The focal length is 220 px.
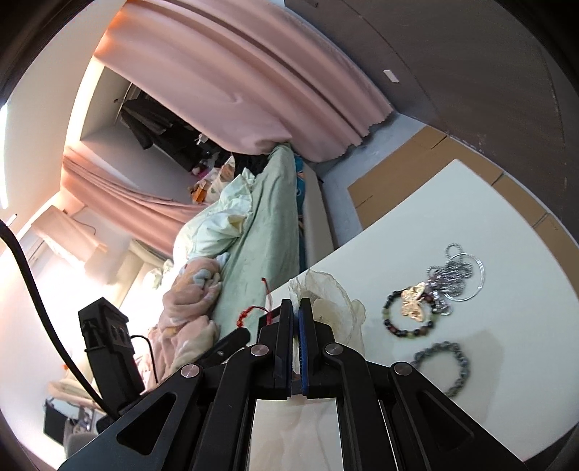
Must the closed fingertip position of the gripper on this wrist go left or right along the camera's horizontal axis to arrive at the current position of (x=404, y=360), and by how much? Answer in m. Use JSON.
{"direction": "right", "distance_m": 0.111}

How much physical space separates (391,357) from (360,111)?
1.558 meters

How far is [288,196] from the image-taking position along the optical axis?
0.930 m

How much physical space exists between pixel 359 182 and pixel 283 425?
1.286 m

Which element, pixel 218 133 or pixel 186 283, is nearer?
pixel 186 283

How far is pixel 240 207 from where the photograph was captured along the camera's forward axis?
41.71 inches

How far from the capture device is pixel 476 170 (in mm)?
620

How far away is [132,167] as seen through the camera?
5.750 ft

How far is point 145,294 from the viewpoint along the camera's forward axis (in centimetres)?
177.9

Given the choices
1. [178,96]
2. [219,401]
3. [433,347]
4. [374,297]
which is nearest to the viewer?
[219,401]

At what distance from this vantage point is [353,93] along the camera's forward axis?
46.25 inches

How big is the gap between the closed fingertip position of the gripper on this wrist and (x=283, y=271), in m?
0.460

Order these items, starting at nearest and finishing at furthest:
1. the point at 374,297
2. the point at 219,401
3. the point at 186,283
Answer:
the point at 219,401
the point at 374,297
the point at 186,283

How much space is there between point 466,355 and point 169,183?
2522 millimetres

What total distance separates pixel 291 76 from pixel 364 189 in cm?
86.9

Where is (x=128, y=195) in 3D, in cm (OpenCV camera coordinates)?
(-155.2, -51.4, 164.7)

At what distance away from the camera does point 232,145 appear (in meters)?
1.321

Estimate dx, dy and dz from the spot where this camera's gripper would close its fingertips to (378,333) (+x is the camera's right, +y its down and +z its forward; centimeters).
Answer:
(9.6, 5.9, 9.8)

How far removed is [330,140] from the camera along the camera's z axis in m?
1.451

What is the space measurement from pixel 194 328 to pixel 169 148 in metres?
1.960

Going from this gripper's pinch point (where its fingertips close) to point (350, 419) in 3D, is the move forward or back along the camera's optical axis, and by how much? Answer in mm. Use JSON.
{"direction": "back", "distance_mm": 84}

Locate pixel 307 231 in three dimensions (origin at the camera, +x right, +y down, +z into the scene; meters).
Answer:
(0.058, -0.071, 0.872)

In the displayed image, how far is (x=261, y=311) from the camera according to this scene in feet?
1.493

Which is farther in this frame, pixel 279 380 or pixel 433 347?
pixel 433 347

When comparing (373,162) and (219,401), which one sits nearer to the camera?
(219,401)

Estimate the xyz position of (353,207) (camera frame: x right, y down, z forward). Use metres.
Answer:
(0.335, -0.228, 1.180)

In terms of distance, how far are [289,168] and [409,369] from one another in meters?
1.206
